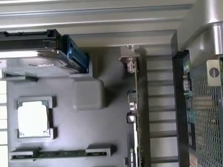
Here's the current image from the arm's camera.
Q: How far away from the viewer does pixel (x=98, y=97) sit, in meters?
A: The camera is 0.220 meters from pixel (x=98, y=97).
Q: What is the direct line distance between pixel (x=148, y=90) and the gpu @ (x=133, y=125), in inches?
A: I get 3.9 inches.
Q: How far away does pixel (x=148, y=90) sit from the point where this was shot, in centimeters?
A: Close to 36.3 centimeters.
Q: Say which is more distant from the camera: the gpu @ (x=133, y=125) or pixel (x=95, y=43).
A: Pixel (x=95, y=43), I'd say.
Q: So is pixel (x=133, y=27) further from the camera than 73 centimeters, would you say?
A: no
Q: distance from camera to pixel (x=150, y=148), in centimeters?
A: Roughly 35.2 centimeters from the viewpoint.
